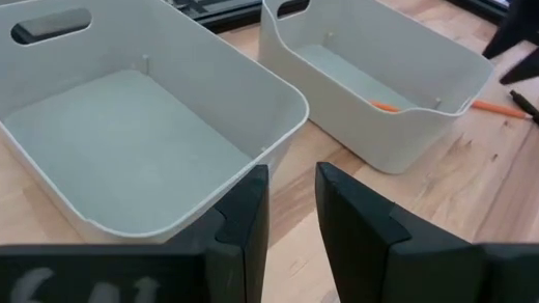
the orange pencil near (x=515, y=112) lateral side relative to the gripper	right
the orange pencil near (x=515, y=112) ahead of fingertips along the approach axis (centimetres)	29
fingers to the white bin near (x=353, y=53) forward along the gripper's axis (centimetres)	30
the white bin near (x=353, y=53) left-right relation to gripper	right
